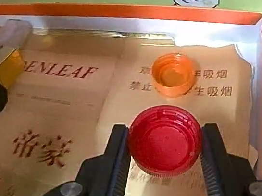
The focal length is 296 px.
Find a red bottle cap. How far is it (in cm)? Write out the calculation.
Location: (164, 147)
Edges: (165, 104), (165, 177)
Apparent size = 177 - 104 = 73 px
True size ≈ 3.0 cm
Depth = focal length * true size / apparent size = 296 * 3.0 / 73 = 12.2 cm
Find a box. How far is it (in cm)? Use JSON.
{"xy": [117, 11], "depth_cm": 23.1}
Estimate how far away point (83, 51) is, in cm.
24.2
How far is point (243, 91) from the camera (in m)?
0.201
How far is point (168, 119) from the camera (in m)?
0.124
